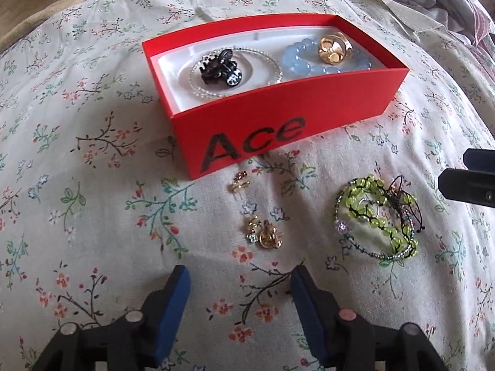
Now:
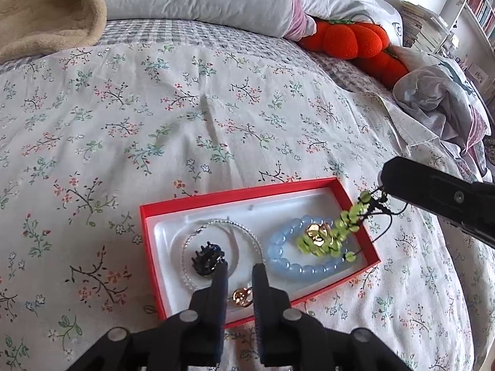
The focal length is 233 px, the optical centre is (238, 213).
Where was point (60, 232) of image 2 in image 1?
[69, 121]
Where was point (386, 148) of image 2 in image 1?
[393, 33]
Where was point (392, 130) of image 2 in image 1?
[395, 19]
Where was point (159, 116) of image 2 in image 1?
[158, 29]
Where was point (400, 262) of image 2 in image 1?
[437, 114]
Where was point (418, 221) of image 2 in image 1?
[443, 87]
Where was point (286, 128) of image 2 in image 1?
hidden
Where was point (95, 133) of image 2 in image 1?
[98, 53]
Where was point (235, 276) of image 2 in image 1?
[250, 81]
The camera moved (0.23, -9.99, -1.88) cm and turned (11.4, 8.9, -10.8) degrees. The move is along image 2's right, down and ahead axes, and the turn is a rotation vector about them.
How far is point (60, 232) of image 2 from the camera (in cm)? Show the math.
Same point in image 1: (69, 121)
Lens distortion: too large to triangulate
Estimated depth ≈ 16.7 cm
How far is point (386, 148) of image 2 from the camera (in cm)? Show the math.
Same point in image 1: (393, 33)
Lens distortion: too large to triangulate
Estimated depth ≈ 41.7 cm
